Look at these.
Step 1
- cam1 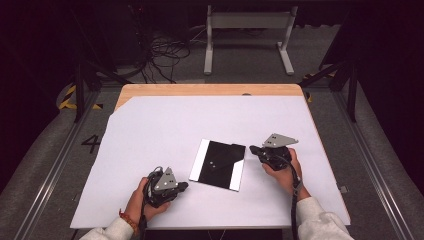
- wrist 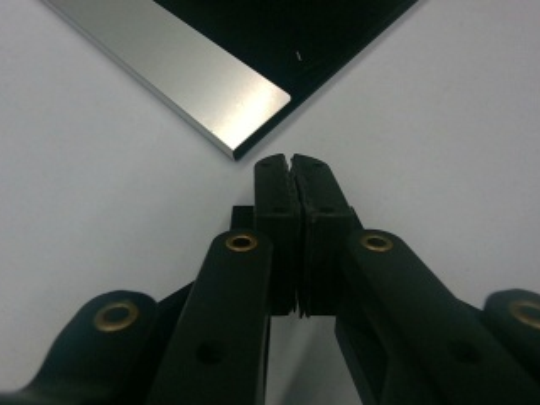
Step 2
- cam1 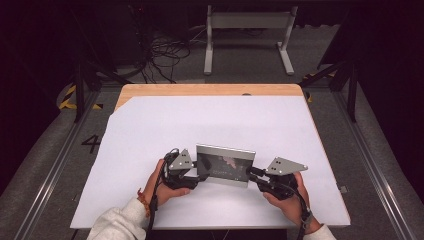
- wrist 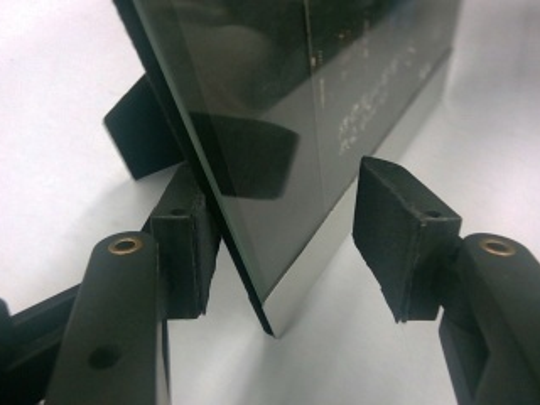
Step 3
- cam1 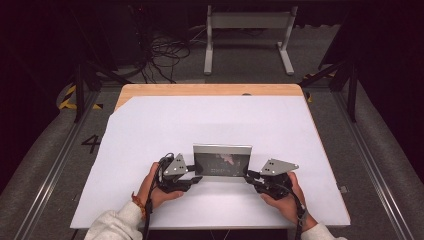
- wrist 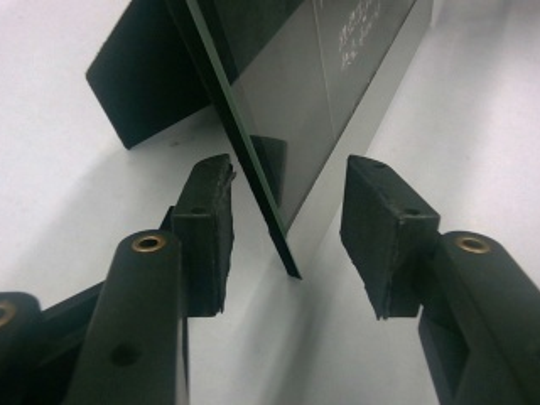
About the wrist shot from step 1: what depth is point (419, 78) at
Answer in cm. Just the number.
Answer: 13.6
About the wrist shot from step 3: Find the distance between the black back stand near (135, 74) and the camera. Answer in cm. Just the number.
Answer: 14.4
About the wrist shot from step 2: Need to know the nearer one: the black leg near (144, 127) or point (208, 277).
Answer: point (208, 277)
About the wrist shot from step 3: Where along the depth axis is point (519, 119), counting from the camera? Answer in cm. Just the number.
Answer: 16.2
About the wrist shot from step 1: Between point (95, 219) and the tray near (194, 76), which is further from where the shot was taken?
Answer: tray near (194, 76)
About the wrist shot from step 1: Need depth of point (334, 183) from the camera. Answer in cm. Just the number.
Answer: 8.9
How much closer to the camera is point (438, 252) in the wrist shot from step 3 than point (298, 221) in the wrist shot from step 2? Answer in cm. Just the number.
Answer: 4.6
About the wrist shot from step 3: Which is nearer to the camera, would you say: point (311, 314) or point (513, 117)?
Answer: point (311, 314)
